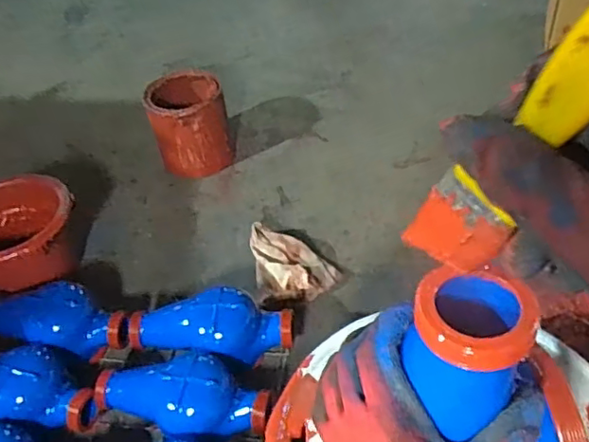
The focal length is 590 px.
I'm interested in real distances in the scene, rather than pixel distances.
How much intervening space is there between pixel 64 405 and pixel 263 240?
42.0 centimetres

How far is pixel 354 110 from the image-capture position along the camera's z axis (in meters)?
1.394

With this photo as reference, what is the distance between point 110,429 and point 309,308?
14.35 inches

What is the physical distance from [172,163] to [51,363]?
0.517 meters

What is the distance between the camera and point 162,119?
1176 mm

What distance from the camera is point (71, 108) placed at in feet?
5.090

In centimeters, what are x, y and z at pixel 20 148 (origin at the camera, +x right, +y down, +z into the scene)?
(-69.9, -18.5, 149.5)

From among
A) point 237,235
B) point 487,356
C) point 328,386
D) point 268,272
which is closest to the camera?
point 487,356

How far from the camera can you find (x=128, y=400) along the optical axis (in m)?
0.844

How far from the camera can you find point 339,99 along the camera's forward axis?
1395 millimetres

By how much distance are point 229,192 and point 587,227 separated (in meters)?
1.101

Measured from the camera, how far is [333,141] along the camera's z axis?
1.348 meters

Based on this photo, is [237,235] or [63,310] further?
[237,235]

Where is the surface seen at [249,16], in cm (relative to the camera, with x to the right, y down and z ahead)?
(-13.9, -62.9, 180.7)

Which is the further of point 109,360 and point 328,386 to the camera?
point 109,360

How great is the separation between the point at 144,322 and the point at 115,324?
0.169 feet

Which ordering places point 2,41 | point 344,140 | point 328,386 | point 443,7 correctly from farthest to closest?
point 2,41, point 443,7, point 344,140, point 328,386

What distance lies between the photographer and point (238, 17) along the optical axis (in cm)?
181.1

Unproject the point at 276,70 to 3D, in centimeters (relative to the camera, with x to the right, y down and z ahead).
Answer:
(-4.7, -40.4, 157.8)

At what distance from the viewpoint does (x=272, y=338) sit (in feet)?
2.834

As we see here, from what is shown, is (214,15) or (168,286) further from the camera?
(214,15)

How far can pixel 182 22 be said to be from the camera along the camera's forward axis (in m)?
1.857

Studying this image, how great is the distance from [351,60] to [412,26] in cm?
18.8
